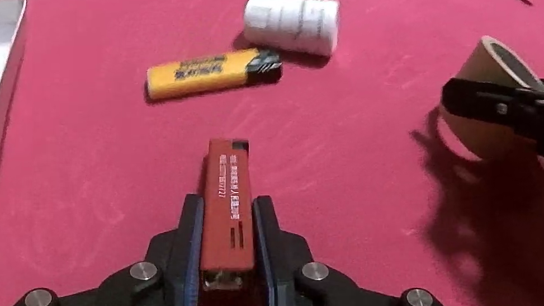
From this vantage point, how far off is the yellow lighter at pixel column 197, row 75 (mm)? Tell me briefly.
The camera is separated from the yellow lighter at pixel column 197, row 75 by 198mm.
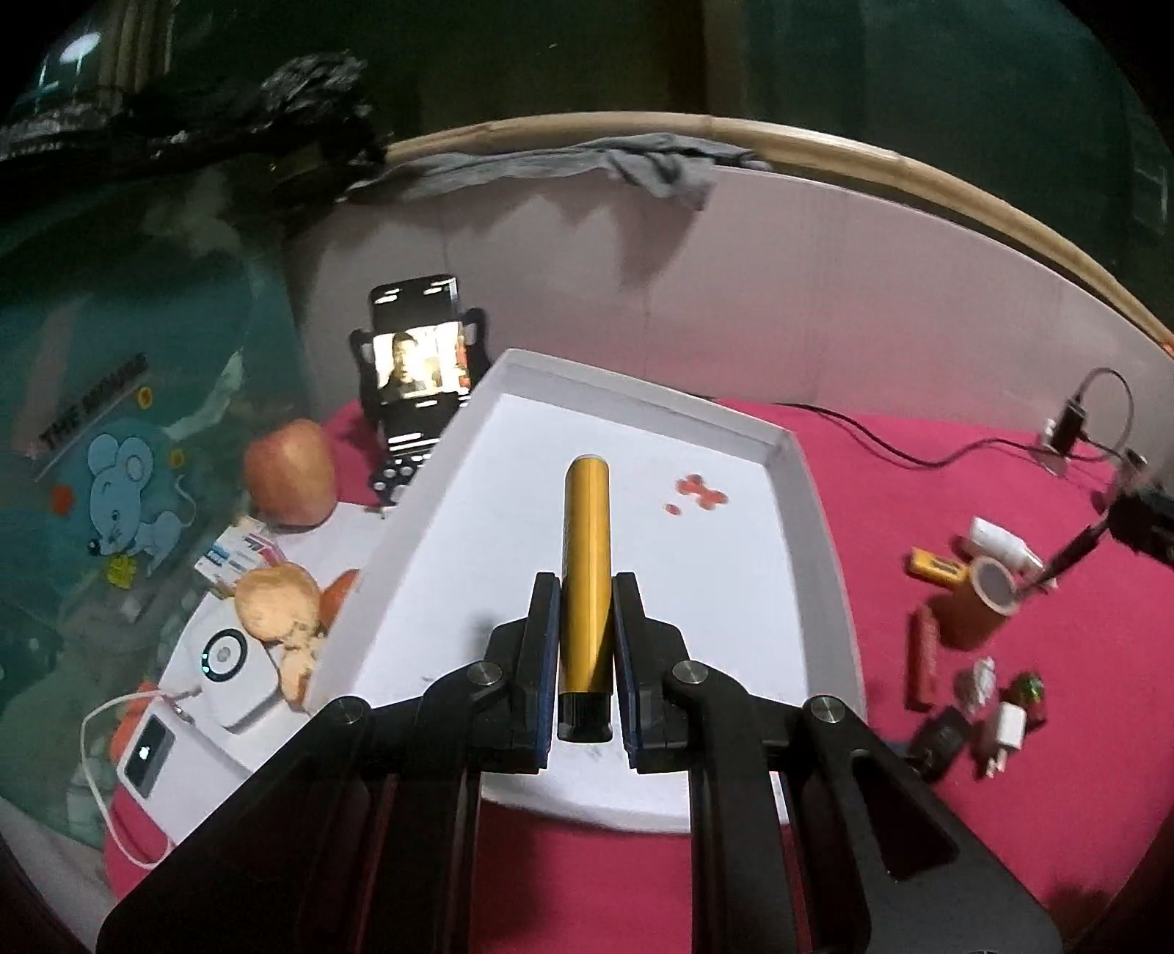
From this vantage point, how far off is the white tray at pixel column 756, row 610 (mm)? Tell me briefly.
The camera is separated from the white tray at pixel column 756, row 610 by 261mm.
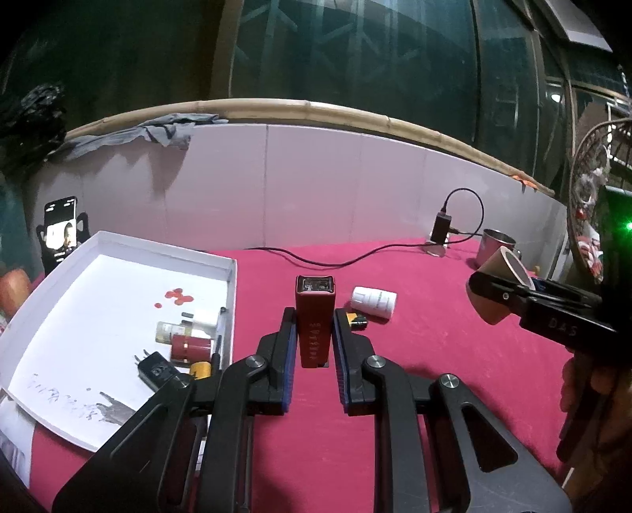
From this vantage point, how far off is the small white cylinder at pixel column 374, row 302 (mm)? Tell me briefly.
The camera is separated from the small white cylinder at pixel column 374, row 302 by 316mm.
